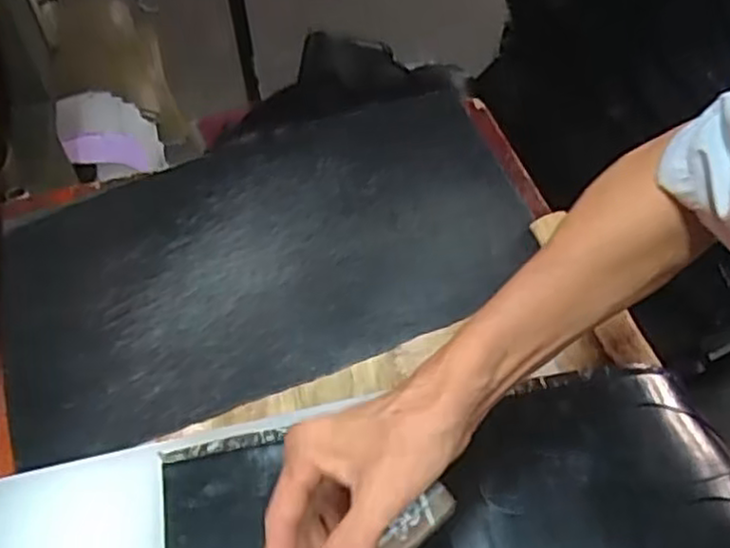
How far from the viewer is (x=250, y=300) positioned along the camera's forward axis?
2.110 ft

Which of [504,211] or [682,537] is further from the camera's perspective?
[504,211]

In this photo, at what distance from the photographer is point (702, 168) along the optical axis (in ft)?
1.303

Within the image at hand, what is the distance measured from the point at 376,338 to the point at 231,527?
0.209m

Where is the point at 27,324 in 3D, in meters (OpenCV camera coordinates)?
(-0.294, 0.044, 0.649)

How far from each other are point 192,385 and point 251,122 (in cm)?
109.4

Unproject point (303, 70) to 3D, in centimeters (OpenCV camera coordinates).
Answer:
(-13.6, -45.1, 164.6)

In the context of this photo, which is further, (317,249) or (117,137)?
(117,137)

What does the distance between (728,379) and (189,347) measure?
1429 millimetres

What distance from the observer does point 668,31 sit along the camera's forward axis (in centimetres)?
116.8

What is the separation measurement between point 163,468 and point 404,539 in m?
0.203

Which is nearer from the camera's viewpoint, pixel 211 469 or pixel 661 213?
pixel 661 213

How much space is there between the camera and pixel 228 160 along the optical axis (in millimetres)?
777

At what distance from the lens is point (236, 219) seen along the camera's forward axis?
716 mm

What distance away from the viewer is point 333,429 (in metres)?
0.387

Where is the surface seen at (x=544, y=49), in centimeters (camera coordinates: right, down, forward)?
(42.0, -52.3, 169.9)

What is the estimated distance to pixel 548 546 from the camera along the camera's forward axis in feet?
1.462

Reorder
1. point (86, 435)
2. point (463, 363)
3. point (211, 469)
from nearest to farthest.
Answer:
point (463, 363) < point (211, 469) < point (86, 435)

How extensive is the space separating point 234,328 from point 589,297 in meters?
0.319

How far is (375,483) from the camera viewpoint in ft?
1.179

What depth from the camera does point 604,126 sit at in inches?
64.15

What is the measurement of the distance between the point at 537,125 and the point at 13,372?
4.806ft

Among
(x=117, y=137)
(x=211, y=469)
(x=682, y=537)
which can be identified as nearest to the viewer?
(x=682, y=537)
